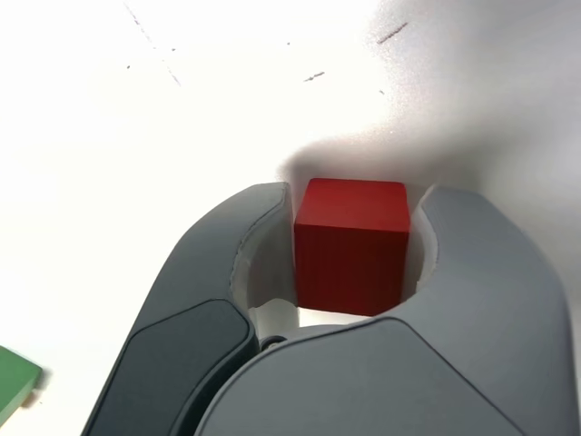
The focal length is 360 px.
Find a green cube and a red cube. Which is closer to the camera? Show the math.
Green cube: pixel (14, 381), depth ~ 27.6 cm
Red cube: pixel (352, 245), depth ~ 11.4 cm
Comparison: 11.4 < 27.6
Closer to the camera: red cube
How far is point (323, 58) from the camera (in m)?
0.126
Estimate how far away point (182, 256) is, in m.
0.088
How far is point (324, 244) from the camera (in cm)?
11.7
